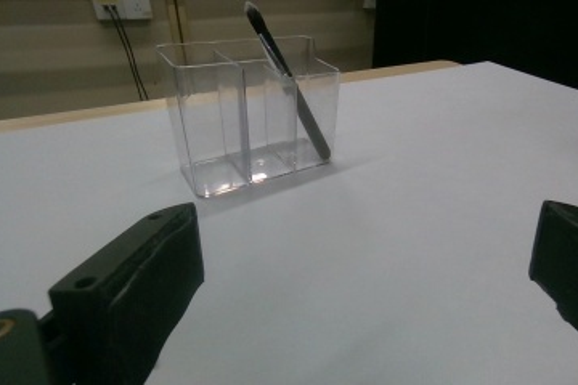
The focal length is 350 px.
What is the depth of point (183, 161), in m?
0.274
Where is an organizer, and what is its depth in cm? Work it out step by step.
Pixel: (241, 138)
Opposite edges: (243, 40), (269, 179)
Apparent size = √((269 - 243)² + (179 - 40)²) = 141 px
True size ≈ 11.3 cm
Depth = focal length × true size / apparent size = 350 × 11.3 / 141 = 28.0 cm
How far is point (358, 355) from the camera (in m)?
0.175
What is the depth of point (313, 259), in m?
0.227
